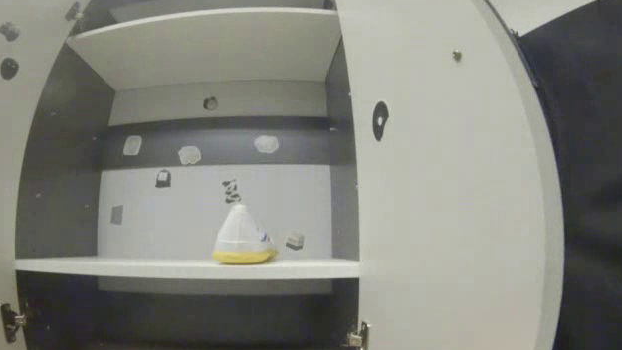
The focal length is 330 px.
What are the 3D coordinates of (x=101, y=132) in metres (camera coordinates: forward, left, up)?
(0.592, 0.453, 0.133)

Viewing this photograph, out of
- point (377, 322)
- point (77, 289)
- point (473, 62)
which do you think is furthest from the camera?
point (77, 289)

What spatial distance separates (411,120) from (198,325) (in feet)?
1.738

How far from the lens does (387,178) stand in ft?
0.924

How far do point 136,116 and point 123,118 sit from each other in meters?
0.033

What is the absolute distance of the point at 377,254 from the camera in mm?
291

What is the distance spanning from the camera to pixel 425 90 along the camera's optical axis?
21.0 centimetres

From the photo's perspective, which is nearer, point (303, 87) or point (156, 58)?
point (156, 58)

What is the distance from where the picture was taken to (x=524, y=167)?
0.384ft

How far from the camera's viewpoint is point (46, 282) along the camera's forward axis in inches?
13.34

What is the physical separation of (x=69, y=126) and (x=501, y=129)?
0.630 m

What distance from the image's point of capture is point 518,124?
0.397ft

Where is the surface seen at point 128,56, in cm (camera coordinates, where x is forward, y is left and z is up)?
(53.1, 35.0, 29.8)

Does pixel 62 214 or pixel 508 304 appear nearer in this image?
pixel 508 304

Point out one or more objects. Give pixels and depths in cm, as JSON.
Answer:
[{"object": "shelf", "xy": [188, 268], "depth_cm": 30.6}]

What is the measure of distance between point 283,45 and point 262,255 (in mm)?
452

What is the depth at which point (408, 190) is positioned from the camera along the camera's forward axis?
23.7cm

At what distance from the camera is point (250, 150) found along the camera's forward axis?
2.135 ft
